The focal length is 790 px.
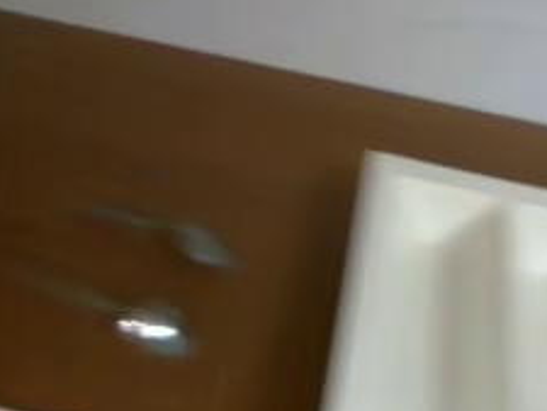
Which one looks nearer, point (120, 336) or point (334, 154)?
point (120, 336)

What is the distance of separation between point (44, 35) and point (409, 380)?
0.440 metres

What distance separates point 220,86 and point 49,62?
0.482 feet

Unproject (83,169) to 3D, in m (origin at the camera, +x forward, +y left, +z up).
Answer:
(0.568, 0.137, 0.027)

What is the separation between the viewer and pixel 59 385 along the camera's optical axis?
0.439 metres

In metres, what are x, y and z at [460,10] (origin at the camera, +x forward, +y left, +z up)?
(0.629, -0.151, 0.158)

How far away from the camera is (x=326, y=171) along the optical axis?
1.973 ft

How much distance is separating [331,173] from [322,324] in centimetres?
14.4

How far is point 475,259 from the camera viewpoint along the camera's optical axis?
53.3cm

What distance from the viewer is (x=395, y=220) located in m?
0.500

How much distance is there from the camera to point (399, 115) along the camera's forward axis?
2.177 feet

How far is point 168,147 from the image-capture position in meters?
0.598

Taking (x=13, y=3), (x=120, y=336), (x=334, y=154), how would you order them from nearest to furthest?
(x=120, y=336) < (x=334, y=154) < (x=13, y=3)

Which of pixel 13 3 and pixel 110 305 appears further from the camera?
pixel 13 3

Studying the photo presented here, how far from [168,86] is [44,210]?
0.571 feet

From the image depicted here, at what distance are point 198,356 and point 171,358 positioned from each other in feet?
0.051

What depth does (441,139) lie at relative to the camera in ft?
2.125

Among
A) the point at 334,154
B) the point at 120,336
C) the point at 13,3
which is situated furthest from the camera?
the point at 13,3

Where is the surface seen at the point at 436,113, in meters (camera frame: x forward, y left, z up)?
(0.673, -0.138, 0.080)

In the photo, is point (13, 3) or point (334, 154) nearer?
point (334, 154)

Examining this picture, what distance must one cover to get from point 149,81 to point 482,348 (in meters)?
0.346

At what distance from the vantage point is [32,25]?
0.700m

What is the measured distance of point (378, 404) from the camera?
45.8cm
